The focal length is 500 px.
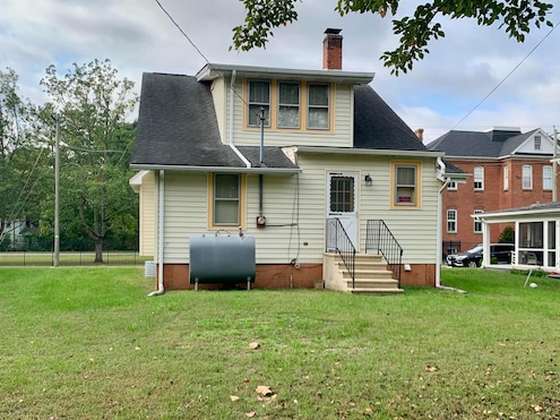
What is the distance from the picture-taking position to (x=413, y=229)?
13674 mm

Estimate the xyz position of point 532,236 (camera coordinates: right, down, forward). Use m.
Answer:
(11.70, 1.23, 23.68)

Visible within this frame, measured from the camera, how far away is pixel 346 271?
1210 cm

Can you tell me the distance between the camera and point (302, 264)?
43.0ft

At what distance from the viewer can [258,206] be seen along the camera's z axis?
12.8 m

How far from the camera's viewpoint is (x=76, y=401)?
4.08 meters

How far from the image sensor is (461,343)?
21.3 feet

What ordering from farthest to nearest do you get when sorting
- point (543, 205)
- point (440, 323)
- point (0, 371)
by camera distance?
point (543, 205) → point (440, 323) → point (0, 371)

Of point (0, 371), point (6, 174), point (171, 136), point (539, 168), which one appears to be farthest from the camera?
point (539, 168)

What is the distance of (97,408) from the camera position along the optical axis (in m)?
3.96

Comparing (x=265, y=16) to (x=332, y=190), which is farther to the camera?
(x=332, y=190)

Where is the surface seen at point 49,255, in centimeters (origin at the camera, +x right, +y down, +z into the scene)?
(-1820, 356, 3805)

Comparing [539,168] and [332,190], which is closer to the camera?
[332,190]

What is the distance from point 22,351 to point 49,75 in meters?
29.9

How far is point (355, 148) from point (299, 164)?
1.54m

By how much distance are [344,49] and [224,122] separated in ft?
16.5

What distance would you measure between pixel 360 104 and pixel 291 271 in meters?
6.10

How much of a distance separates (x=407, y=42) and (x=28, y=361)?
543cm

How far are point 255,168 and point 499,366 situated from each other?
789 cm

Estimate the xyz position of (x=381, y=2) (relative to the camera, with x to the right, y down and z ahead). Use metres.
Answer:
(1.01, -2.07, 5.12)

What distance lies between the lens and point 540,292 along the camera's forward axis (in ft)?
43.3

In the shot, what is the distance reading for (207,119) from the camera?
47.4 feet

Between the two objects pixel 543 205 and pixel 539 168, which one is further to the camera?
pixel 539 168
